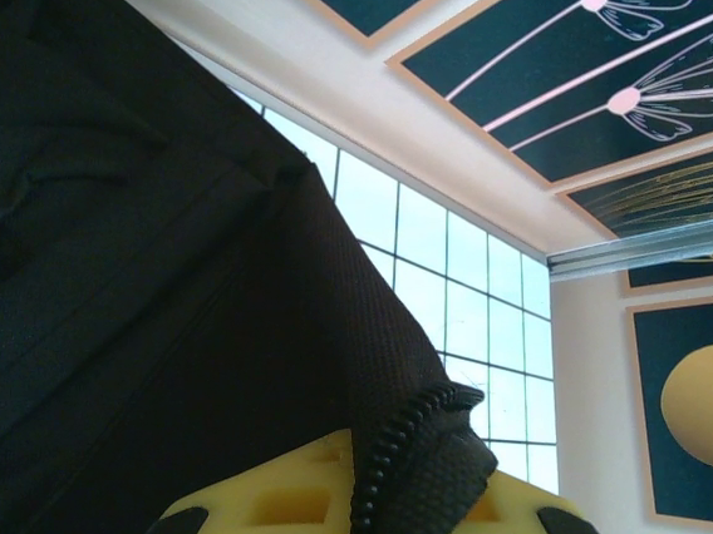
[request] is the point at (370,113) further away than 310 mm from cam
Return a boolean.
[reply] true
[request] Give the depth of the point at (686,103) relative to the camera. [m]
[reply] approximately 0.498 m
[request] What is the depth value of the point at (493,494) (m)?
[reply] approximately 0.066 m
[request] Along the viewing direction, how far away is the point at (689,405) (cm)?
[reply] approximately 73.1 cm
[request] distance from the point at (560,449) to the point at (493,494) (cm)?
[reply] approximately 83.9 cm
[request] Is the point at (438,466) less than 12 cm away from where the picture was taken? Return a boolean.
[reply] true
